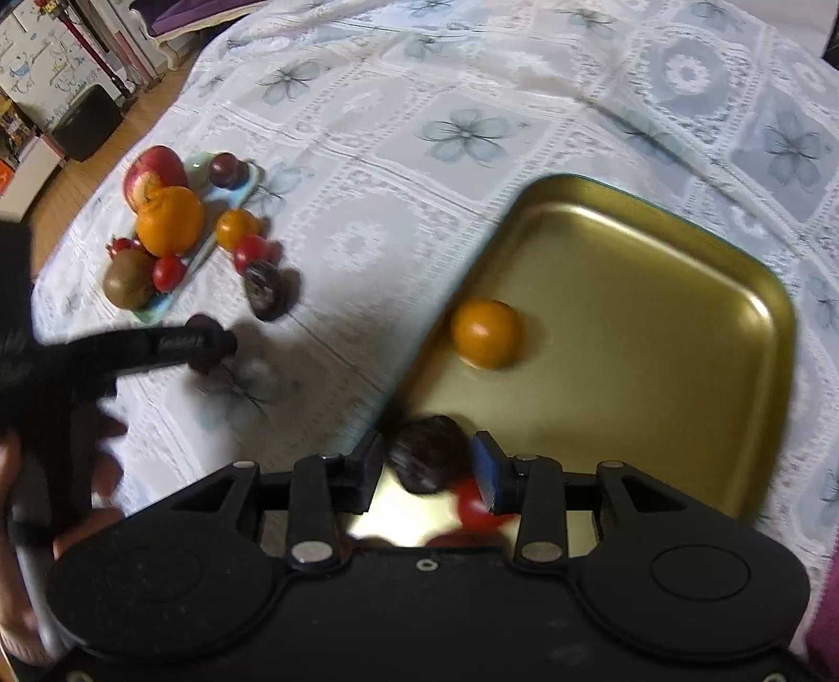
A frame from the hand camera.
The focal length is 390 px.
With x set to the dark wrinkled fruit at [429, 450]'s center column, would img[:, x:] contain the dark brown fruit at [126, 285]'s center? No
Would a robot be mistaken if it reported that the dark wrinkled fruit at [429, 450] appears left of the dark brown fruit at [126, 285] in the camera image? Yes
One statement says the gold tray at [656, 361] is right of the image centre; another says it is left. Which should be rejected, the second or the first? The second
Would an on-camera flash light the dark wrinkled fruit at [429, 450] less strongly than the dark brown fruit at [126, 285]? No
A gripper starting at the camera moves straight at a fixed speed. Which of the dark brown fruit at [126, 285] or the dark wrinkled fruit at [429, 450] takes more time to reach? The dark brown fruit
